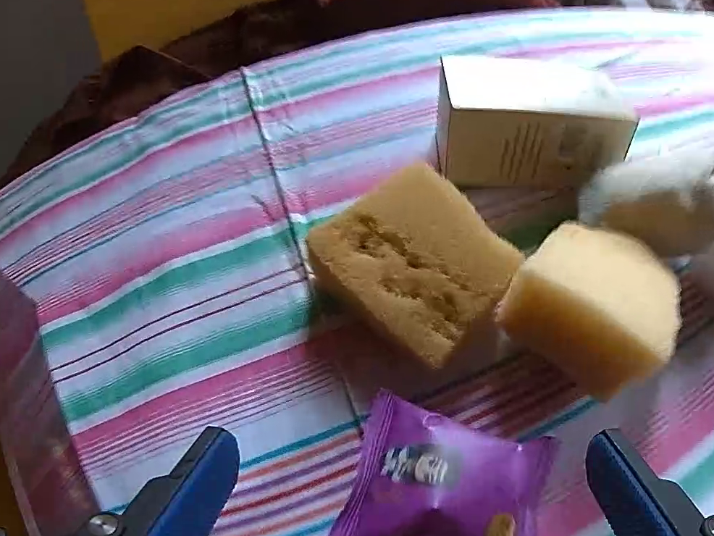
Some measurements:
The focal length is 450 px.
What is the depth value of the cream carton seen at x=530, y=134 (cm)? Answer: 19.6 cm
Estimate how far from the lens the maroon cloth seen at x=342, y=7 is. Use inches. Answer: 17.7 in
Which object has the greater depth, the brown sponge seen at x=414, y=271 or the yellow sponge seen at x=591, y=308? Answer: the brown sponge
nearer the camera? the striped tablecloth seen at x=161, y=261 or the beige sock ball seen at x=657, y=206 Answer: the beige sock ball
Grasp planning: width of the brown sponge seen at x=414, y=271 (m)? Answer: 0.070 m
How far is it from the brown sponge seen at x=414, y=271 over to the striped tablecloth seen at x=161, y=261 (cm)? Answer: 13.6 cm
